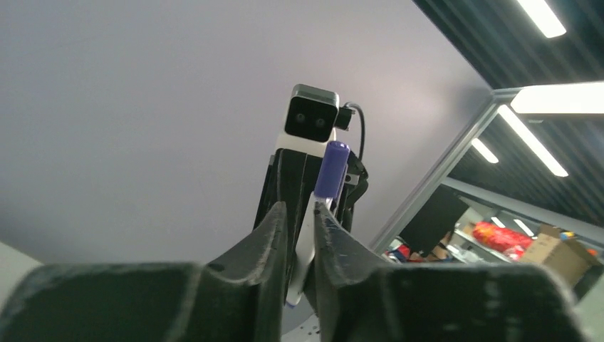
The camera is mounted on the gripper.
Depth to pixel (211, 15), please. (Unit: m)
0.626 meters
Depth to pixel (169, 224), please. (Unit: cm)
69.2 centimeters
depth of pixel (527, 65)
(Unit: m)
2.259 meters
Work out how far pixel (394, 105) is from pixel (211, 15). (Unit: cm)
45.4 centimeters
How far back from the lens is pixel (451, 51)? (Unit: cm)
74.5 centimeters
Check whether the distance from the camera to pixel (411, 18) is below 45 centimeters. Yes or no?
no
